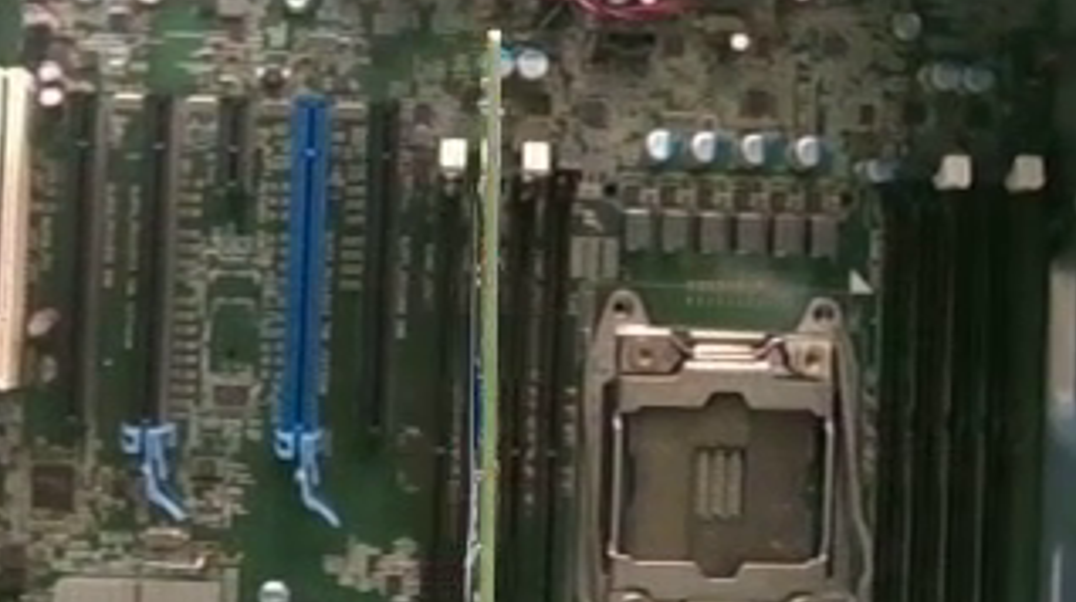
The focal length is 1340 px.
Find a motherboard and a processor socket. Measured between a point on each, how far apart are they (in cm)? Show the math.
Motherboard: at (400, 319), depth ≈ 36.6 cm
Processor socket: at (715, 461), depth ≈ 36.5 cm
Offset across the image ≈ 9.5 cm
Depth offset = 36.6 − 36.5 = 0.1 cm
Total distance = √(offset across the image² + depth offset²) = √(9.5² + 0.1²) = 9.5 cm
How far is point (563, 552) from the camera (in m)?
0.363
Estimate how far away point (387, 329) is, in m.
0.359
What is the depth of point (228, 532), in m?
0.364
